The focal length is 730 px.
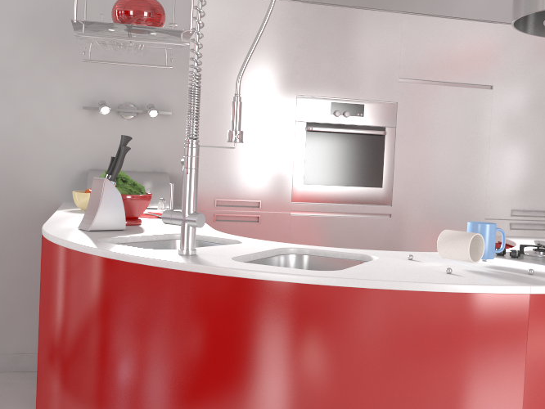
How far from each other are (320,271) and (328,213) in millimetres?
2350

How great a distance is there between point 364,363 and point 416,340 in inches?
5.3

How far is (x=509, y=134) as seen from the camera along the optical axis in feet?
14.1

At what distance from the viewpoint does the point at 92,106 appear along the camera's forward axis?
12.4ft

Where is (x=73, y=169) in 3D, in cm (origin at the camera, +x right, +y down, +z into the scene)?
(-103, -18, 378)

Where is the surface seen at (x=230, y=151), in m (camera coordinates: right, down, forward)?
(-0.23, -0.29, 3.95)

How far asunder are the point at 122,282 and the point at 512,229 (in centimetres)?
304

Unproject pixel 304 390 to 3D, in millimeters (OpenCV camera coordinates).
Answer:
(77, 441, 1725)

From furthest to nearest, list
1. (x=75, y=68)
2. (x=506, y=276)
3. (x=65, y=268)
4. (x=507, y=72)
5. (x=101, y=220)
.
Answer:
(x=507, y=72) → (x=75, y=68) → (x=101, y=220) → (x=65, y=268) → (x=506, y=276)

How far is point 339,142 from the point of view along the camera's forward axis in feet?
13.4

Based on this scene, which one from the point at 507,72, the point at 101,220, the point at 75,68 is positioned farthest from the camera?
the point at 507,72

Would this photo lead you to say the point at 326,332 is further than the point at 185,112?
No

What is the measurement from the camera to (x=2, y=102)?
12.1 feet

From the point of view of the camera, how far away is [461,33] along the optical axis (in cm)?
420

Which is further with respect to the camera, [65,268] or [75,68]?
[75,68]

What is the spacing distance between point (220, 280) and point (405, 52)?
273 cm

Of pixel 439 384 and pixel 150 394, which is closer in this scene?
pixel 439 384

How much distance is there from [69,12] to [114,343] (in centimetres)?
230

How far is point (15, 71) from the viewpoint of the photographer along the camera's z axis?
3.69 metres

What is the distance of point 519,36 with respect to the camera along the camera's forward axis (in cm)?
428

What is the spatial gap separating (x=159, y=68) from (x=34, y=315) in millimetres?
1439

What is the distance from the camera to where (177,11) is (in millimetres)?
3839

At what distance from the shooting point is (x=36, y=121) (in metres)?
3.73
